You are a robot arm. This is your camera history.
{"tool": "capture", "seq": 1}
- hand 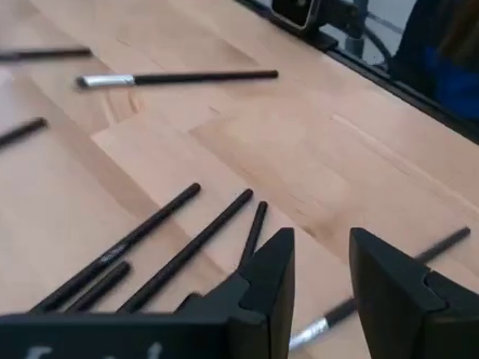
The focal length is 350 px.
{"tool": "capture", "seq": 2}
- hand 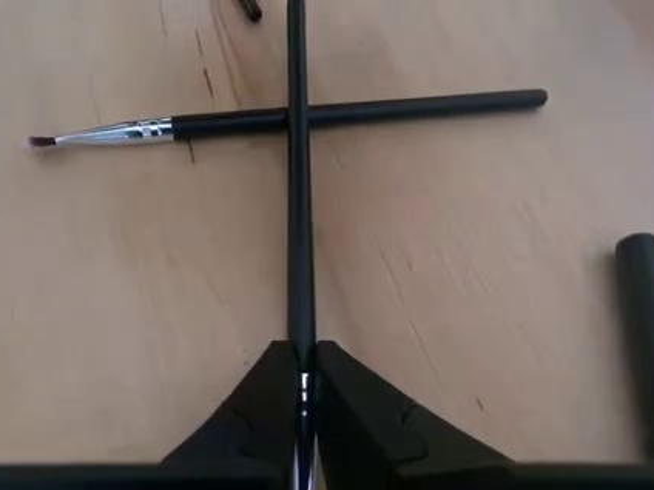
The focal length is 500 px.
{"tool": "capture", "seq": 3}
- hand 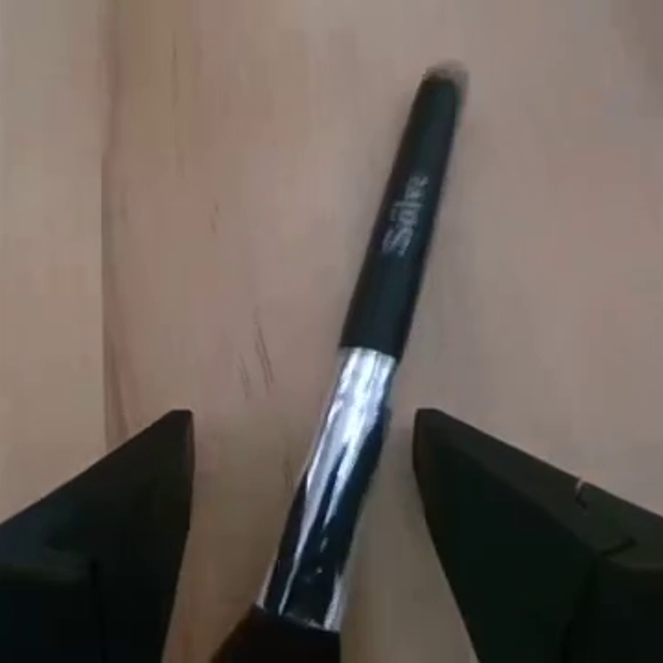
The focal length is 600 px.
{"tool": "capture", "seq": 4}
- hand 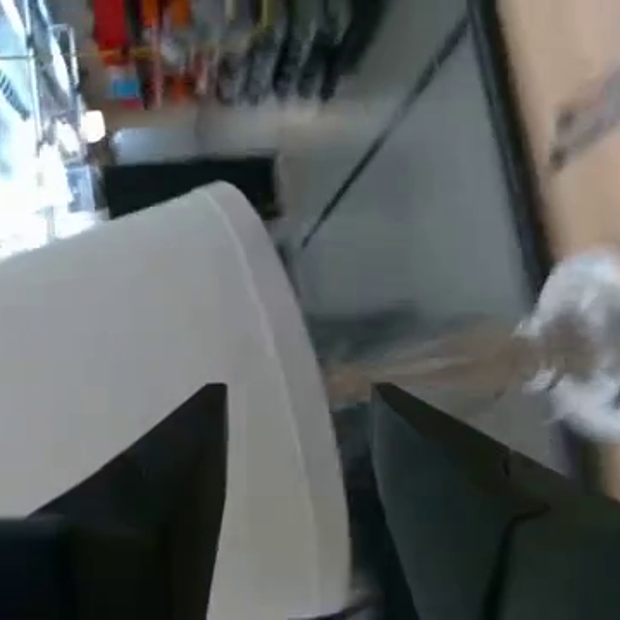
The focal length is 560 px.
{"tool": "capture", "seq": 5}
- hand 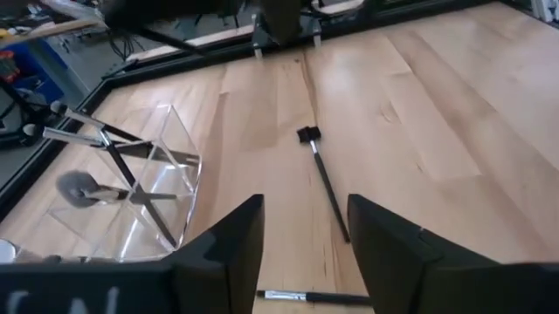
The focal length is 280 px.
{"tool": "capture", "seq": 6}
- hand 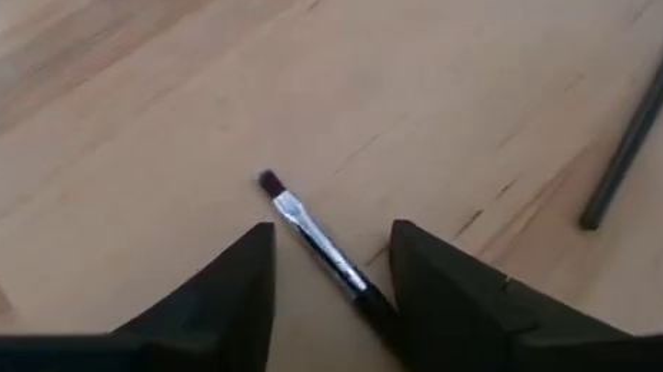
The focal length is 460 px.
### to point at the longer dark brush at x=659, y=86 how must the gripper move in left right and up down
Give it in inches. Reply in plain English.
Just 3.3 in right and 1.4 in up.

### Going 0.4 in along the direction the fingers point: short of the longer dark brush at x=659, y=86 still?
yes

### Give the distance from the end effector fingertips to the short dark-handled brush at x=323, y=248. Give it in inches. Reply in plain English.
approx 0.3 in

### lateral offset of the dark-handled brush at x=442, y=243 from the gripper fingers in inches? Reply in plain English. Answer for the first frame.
Approximately 2.9 in right.

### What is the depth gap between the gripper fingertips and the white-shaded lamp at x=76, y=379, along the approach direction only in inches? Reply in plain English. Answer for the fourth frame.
Close to 4.5 in.

